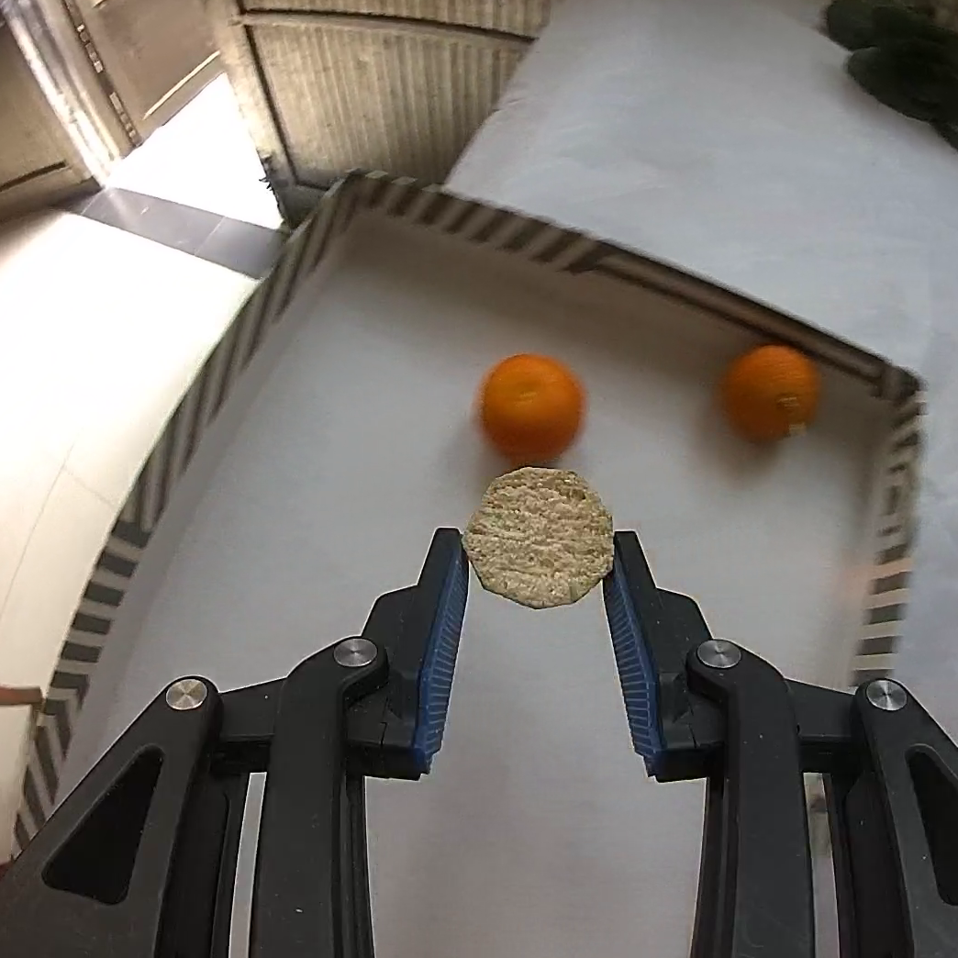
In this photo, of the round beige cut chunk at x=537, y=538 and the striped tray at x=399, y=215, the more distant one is the striped tray.
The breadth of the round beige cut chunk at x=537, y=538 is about 3.0 cm.
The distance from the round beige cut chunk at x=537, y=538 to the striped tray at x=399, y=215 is 14.3 cm.
